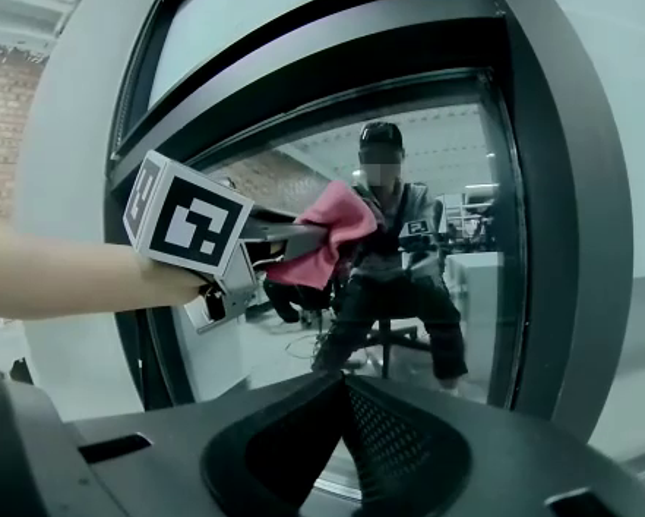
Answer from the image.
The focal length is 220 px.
> Work out whether the cloth at (x=340, y=211) or the point at (x=166, y=387) is the more distant one.
the point at (x=166, y=387)
> Which of the two, the point at (x=263, y=410) or the point at (x=208, y=107), is further from the camera?
the point at (x=208, y=107)
> Is the point at (x=515, y=101) further away from the camera than the point at (x=244, y=407)? True or false?
true
> Is it the point at (x=508, y=164) or the point at (x=187, y=144) that's farther from the camera?
the point at (x=187, y=144)
> Could you work out the distance between the cloth at (x=340, y=211) and the point at (x=208, y=107)? Roughly is fine.
25 centimeters
